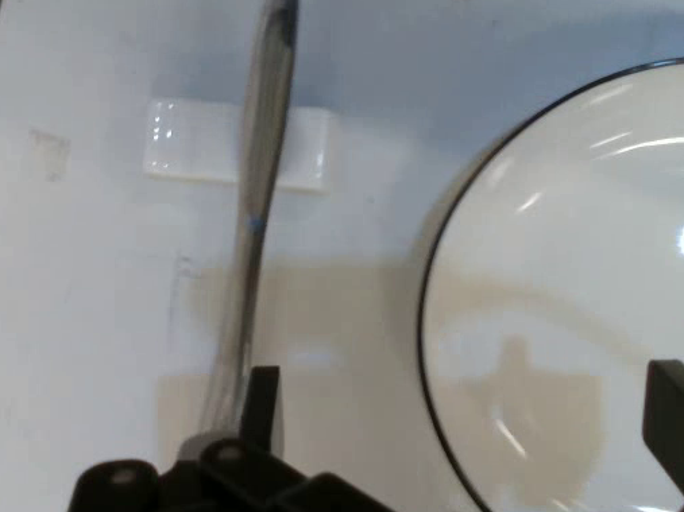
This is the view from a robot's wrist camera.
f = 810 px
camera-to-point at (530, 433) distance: 31 cm.
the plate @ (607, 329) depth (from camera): 30 cm.
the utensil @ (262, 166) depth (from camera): 32 cm.
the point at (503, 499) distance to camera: 30 cm.
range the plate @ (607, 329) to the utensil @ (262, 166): 14 cm.
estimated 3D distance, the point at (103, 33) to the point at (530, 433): 24 cm.
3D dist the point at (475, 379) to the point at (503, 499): 4 cm.
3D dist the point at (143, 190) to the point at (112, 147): 2 cm.
